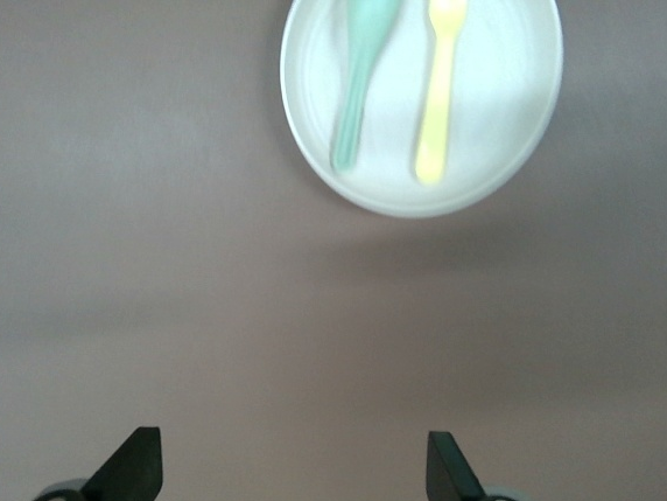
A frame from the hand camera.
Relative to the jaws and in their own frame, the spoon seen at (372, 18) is 45 millimeters to the right, 237 millimeters up and 176 millimeters forward.
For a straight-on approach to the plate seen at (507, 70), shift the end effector 150 millimeters to the right and 208 millimeters up.
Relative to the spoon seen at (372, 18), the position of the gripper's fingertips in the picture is lower.
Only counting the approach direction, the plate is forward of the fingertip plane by 194 millimeters.
